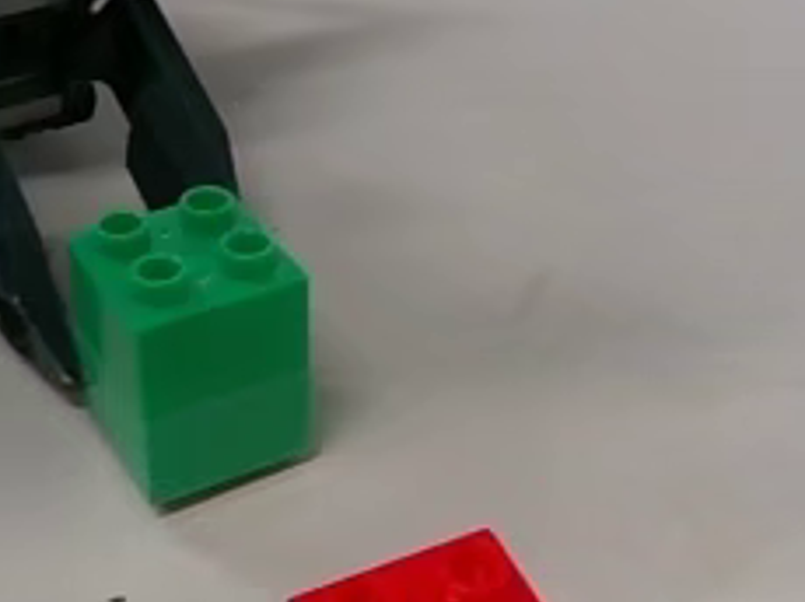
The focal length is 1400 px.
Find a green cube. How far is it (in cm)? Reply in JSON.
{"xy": [190, 309], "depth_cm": 20.2}
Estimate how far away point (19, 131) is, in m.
0.293
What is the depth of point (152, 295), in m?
0.203
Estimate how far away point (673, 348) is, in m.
0.251
